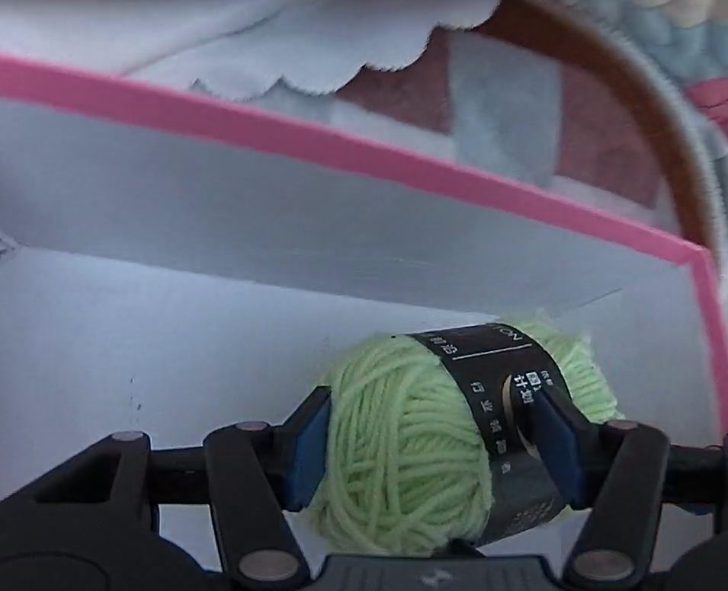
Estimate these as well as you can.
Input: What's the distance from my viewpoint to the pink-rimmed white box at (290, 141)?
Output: 14.2 cm
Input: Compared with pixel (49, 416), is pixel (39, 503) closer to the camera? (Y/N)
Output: Y
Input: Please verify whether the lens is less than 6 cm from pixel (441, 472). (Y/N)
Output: N
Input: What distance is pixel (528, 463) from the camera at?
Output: 14.2 cm
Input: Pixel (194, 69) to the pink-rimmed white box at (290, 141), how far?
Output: 10.3 cm
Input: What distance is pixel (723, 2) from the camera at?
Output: 13.7 cm
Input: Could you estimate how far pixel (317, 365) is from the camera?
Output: 23.3 cm
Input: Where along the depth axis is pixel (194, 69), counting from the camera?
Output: 21.4 cm
